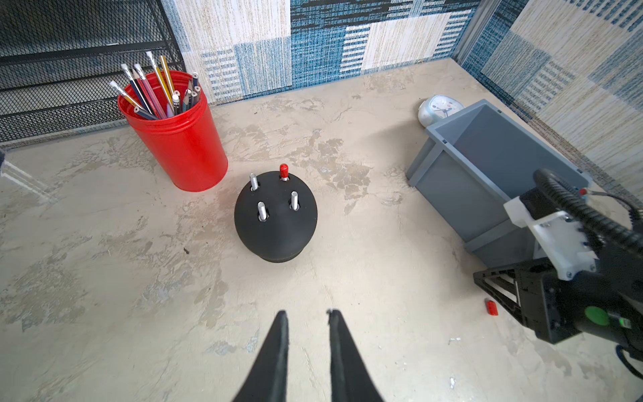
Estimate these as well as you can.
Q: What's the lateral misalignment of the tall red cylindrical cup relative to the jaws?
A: Left by 180 mm
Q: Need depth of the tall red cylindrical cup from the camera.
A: 315 mm
